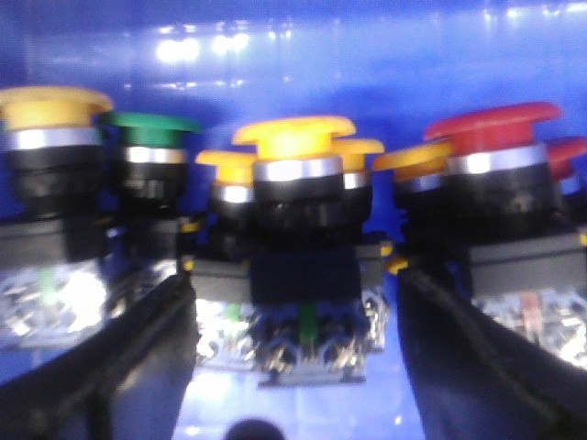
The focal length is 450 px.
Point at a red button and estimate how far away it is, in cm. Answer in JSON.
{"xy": [500, 127], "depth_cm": 12.8}
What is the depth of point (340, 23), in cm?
18.7
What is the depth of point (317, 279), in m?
0.137
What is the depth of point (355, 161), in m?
0.159
